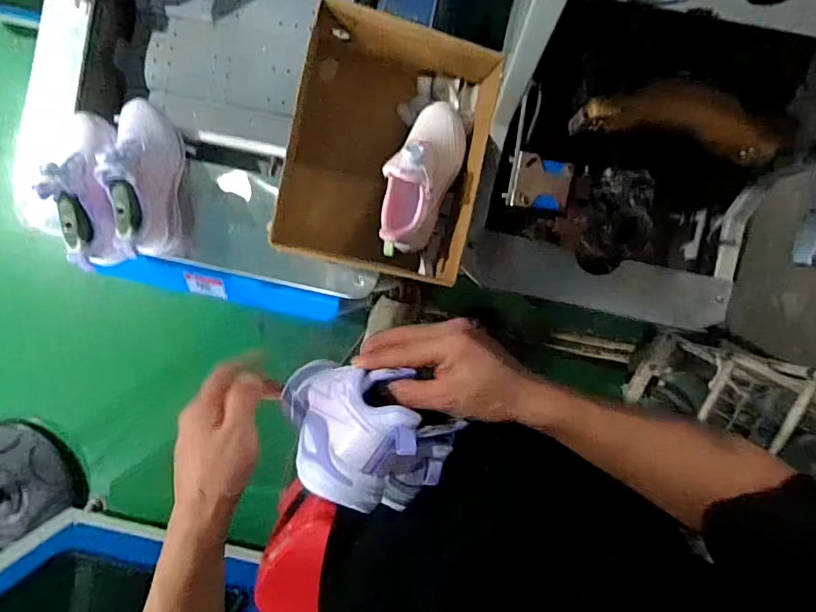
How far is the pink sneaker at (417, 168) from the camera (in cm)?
70.4
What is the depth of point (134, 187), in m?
0.703
